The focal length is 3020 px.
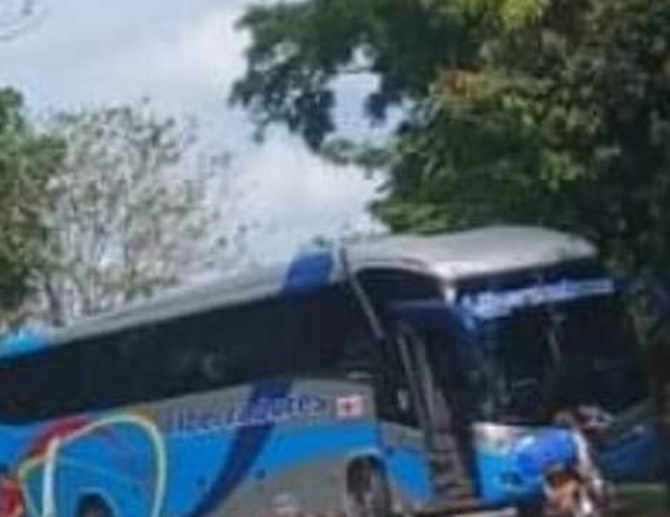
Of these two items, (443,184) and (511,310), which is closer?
(511,310)

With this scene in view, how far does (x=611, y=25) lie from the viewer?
35198 mm

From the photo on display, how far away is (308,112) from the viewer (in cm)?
5521

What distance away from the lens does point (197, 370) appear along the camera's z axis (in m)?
44.3

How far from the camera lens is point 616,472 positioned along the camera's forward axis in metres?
40.9

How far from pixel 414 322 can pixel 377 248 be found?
1.41 metres

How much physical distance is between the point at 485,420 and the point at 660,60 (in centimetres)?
645

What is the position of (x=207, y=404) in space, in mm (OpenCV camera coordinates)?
(-1858, 2123, 43980)

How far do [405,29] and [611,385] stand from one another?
11.2 metres

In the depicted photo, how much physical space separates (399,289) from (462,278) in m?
1.42

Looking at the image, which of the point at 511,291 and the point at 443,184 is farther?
the point at 443,184

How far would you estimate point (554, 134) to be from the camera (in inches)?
1462

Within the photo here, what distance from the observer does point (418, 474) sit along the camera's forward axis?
40505 mm

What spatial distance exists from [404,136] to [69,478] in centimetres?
911

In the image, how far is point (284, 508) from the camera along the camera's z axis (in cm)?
4347

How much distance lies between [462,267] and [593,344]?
2056 mm

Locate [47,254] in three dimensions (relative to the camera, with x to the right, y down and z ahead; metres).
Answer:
(-4.50, -0.07, 47.31)

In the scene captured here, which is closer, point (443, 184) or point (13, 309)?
point (13, 309)

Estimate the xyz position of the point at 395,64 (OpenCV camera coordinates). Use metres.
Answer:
(1.01, -3.24, 50.56)

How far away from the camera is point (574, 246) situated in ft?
131

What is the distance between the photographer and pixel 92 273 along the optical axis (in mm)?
68491
